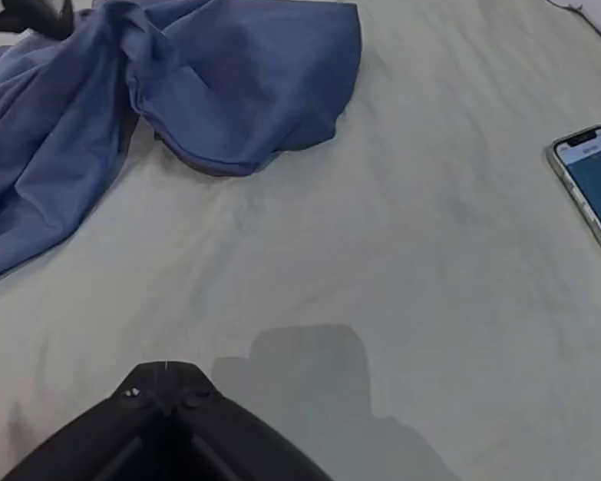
[request] i need the depth for the point at (x=421, y=421)
[millimeters]
[reply] 188 millimetres
[request] Report the depth value at the point at (x=60, y=104). [millimeters]
[reply] 226 millimetres
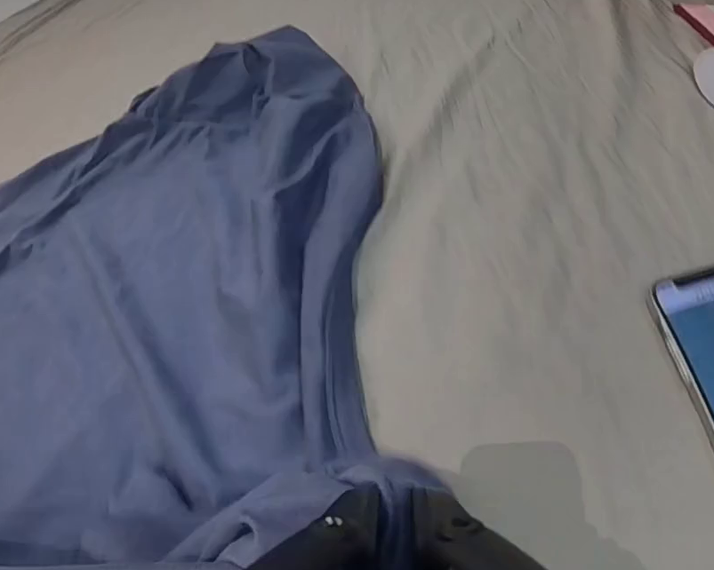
[request] i need the depth for the point at (x=366, y=289)
[millimeters]
[reply] 292 millimetres
[request] Report the depth value at the point at (x=590, y=397). [millimeters]
[reply] 228 millimetres
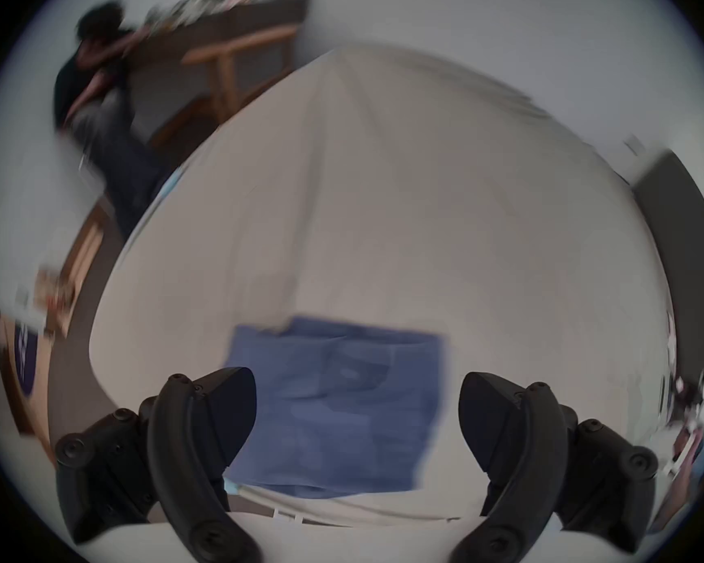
[request] i need the depth for the point at (x=362, y=136)
[millimeters]
[reply] 421 millimetres
[request] Report the depth value at the point at (x=544, y=340). [millimeters]
[reply] 265 millimetres
